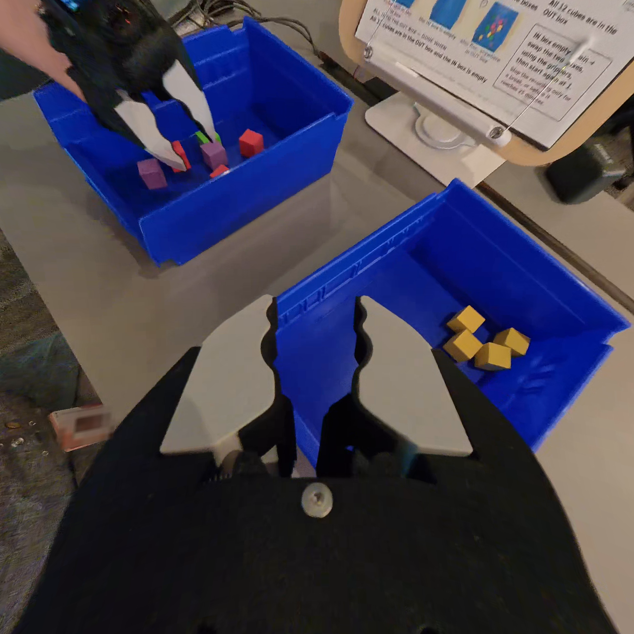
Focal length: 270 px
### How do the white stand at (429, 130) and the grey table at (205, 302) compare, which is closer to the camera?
The grey table.

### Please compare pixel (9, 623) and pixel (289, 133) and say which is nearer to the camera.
Pixel (9, 623).

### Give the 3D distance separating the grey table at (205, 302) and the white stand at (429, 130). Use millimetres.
451 mm.

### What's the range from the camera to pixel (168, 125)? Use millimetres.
382 mm.

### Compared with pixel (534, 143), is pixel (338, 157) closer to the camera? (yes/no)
No.

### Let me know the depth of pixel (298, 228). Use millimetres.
370 mm.

